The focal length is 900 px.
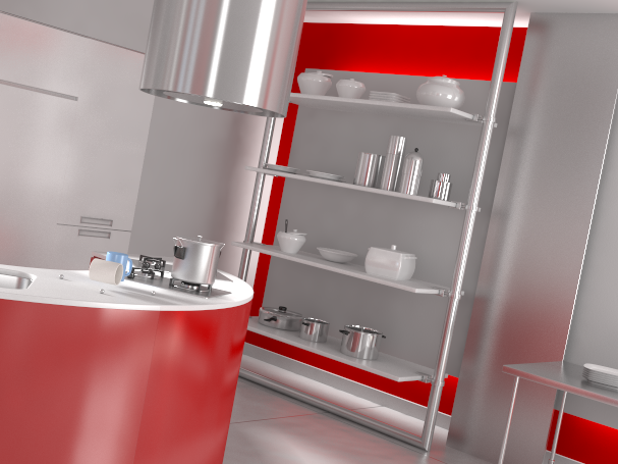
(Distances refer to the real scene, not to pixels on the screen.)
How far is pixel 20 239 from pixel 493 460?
307cm

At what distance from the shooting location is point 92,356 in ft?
9.65

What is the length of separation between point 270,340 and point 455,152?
7.11 ft

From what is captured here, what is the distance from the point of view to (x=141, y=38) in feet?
19.0

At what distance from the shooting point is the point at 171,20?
3618 mm

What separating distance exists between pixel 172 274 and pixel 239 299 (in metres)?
0.29

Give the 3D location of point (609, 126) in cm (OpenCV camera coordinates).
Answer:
(163, -57, 499)

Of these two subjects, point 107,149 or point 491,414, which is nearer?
point 491,414

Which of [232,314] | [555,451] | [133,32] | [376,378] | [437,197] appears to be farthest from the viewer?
[376,378]

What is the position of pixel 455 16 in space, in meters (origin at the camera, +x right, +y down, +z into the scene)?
(0.93, -1.37, 5.80)

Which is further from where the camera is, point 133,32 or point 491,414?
point 133,32

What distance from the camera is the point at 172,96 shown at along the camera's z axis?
13.0 ft

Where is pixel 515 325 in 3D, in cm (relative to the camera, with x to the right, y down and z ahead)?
(118, 54, 524)

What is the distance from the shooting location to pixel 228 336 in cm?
352

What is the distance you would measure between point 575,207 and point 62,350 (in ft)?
10.5

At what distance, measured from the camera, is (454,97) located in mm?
5287

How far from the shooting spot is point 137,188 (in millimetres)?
5994

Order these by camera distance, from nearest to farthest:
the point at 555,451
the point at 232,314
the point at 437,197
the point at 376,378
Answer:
1. the point at 232,314
2. the point at 555,451
3. the point at 437,197
4. the point at 376,378

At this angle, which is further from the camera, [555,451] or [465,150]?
[465,150]

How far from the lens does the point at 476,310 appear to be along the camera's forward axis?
5.40 m

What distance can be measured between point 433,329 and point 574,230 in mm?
1098

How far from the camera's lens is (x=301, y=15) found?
12.5 feet

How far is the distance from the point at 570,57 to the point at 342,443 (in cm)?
251
